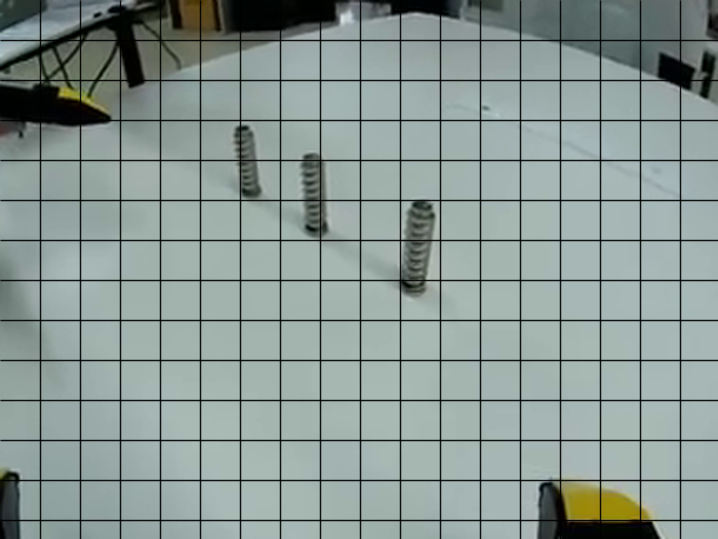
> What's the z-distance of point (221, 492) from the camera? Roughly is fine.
0.18 m
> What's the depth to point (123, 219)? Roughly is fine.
0.34 m
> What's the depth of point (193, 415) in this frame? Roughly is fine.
0.21 m
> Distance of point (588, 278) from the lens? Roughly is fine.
0.29 m
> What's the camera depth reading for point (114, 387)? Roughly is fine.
0.21 m
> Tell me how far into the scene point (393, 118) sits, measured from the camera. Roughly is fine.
0.49 m
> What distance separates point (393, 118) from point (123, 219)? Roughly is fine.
0.30 m
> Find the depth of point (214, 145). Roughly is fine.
0.44 m
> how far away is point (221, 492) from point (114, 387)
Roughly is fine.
0.09 m
